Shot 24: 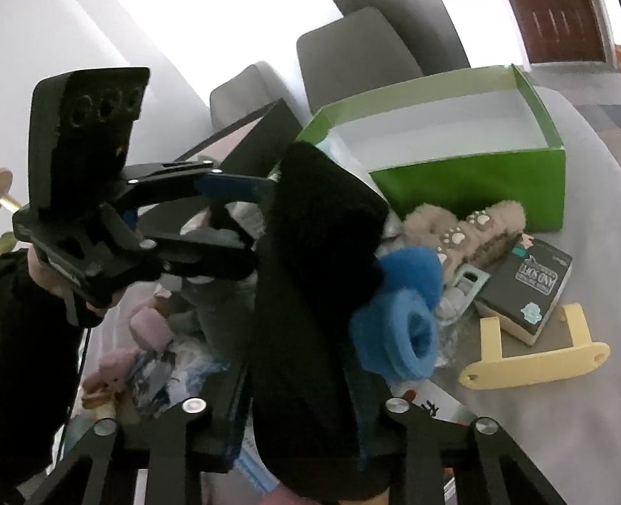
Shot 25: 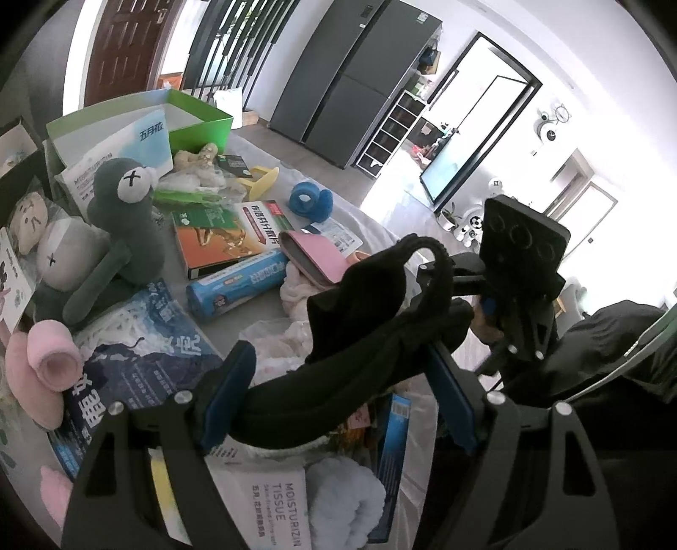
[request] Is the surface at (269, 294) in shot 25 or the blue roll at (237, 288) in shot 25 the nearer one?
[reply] Depth-wise, of the surface at (269, 294) in shot 25 and the blue roll at (237, 288) in shot 25, the nearer is the blue roll at (237, 288) in shot 25.
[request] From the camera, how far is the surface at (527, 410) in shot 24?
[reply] Judging by eye, the surface at (527, 410) in shot 24 is 12.2 centimeters from the camera.
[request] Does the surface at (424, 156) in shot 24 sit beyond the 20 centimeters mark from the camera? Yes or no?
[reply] yes
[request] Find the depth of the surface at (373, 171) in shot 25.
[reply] Judging by eye, the surface at (373, 171) in shot 25 is 245.6 centimeters from the camera.
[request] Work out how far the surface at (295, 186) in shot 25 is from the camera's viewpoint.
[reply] The z-distance from the camera to the surface at (295, 186) in shot 25 is 37.0 centimeters.
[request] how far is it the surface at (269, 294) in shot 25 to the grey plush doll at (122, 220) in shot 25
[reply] The surface at (269, 294) in shot 25 and the grey plush doll at (122, 220) in shot 25 sit about 15.7 centimeters from each other.
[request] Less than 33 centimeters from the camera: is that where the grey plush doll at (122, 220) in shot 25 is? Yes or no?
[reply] yes
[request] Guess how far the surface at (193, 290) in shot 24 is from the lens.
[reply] The scene depth at the surface at (193, 290) in shot 24 is 21.2 centimeters.
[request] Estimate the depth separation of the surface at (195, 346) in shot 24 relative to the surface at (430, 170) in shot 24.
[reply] Seen from the camera, the surface at (195, 346) in shot 24 lies further off than the surface at (430, 170) in shot 24 by about 5.7 centimeters.
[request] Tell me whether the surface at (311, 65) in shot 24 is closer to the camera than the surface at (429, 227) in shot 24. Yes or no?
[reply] no
